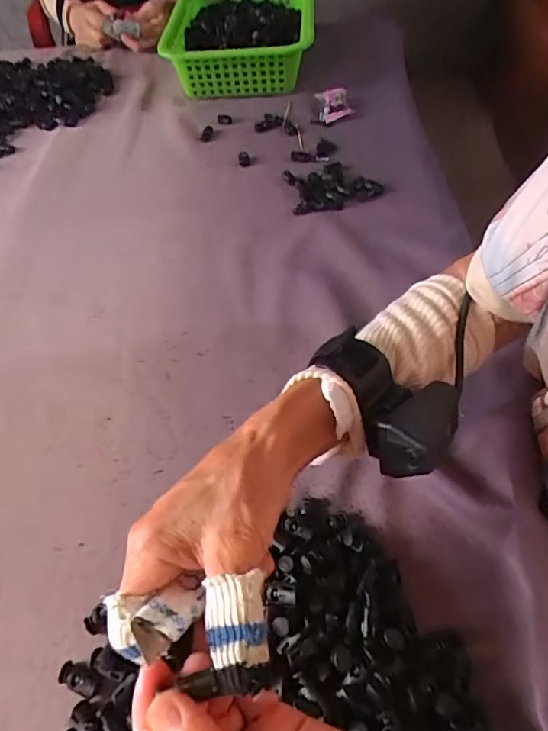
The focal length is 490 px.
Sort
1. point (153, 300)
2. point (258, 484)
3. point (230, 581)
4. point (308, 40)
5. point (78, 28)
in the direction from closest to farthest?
point (230, 581)
point (258, 484)
point (153, 300)
point (308, 40)
point (78, 28)

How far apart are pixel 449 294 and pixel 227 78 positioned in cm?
56.3

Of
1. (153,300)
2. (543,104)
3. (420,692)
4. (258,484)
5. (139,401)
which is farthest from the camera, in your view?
(543,104)

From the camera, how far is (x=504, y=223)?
1.018ft

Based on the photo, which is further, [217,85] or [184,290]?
[217,85]

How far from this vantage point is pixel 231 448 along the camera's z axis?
24.5 centimetres

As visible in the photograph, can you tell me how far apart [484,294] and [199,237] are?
0.327 metres

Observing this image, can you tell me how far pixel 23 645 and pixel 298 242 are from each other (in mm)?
446

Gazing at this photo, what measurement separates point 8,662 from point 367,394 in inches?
11.74

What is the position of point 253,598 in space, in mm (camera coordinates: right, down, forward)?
(-9, 97, 206)

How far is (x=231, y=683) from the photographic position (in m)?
0.192

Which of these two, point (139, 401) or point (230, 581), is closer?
point (230, 581)

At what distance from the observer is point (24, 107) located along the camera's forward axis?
0.722m

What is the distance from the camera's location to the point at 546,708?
0.293 meters

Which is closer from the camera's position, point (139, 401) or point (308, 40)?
point (139, 401)

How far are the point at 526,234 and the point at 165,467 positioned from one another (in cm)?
30.6

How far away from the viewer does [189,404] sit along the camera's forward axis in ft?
1.420

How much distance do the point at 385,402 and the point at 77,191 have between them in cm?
49.3

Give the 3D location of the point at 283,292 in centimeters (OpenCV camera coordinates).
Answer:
(1.0, -7.7, 51.3)

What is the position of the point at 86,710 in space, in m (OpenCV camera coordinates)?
(-0.116, 0.213, 0.303)

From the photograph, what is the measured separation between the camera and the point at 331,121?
0.682 metres

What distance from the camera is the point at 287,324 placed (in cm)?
49.1

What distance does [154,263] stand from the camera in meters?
0.525
